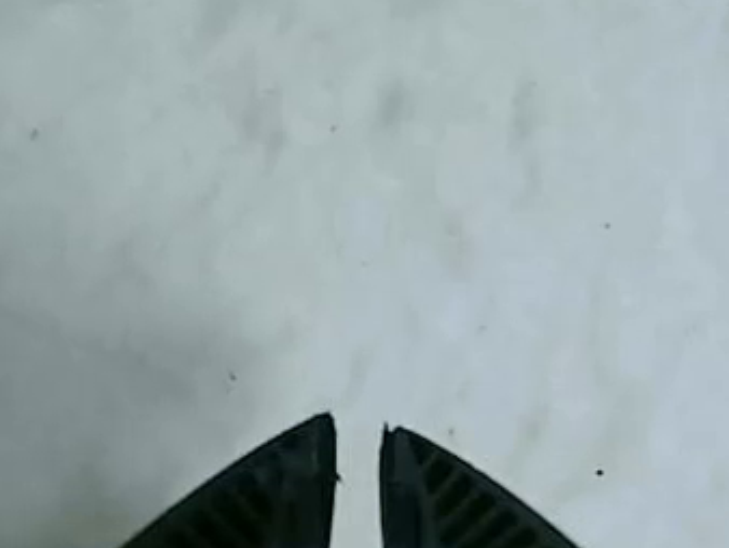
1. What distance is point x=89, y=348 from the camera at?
144 millimetres
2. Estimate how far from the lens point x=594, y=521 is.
166 millimetres
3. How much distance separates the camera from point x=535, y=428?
165 millimetres
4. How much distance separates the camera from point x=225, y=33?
161 millimetres
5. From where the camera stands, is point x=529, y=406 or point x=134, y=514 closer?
point x=134, y=514
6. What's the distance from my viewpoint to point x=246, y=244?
155 millimetres
